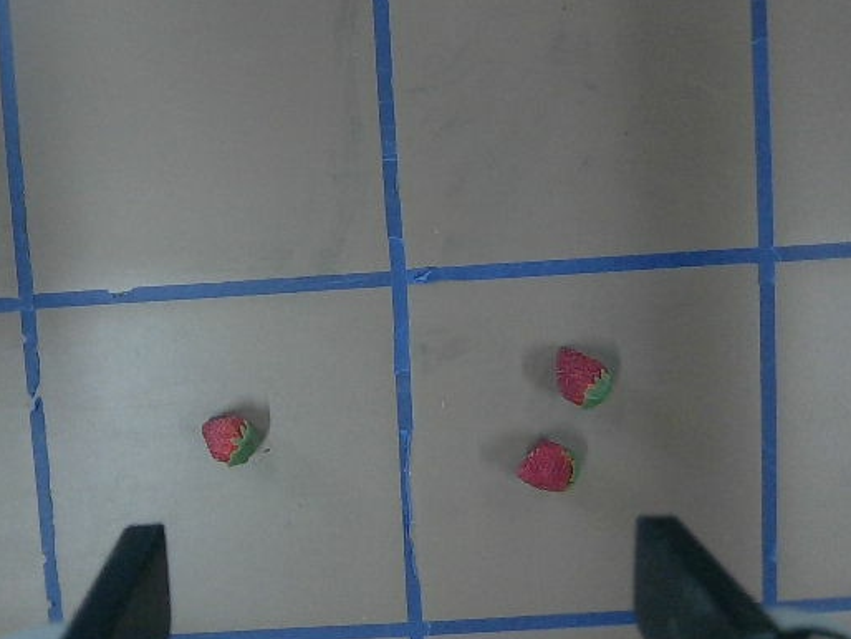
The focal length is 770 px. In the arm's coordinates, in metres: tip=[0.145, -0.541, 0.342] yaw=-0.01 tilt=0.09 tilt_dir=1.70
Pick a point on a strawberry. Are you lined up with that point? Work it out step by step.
Strawberry: pixel (585, 379)
Spot straight below the gripper: (370, 344)
Offset right in the image: about 0.131 m
Offset up in the image: about -0.021 m
Image right, in the arm's axes = (cos(yaw), sin(yaw)) = (cos(-0.01), sin(-0.01)) = (1.000, -0.010)
Image up, in the arm's axes = (-sin(yaw), cos(yaw)) = (0.010, 1.000)
Move = offset right * image right + offset up * image up = 0.131 * (1.000, -0.010) + (-0.021) * (0.010, 1.000) = (0.131, -0.022) m
New position = tip + move = (0.145, -0.541) + (0.131, -0.022) = (0.276, -0.563) m
Distance to move = sqrt(0.131^2 + (-0.022)^2) = 0.133 m
Lined up (within 0.02 m)? 0.133 >= 0.02, so no
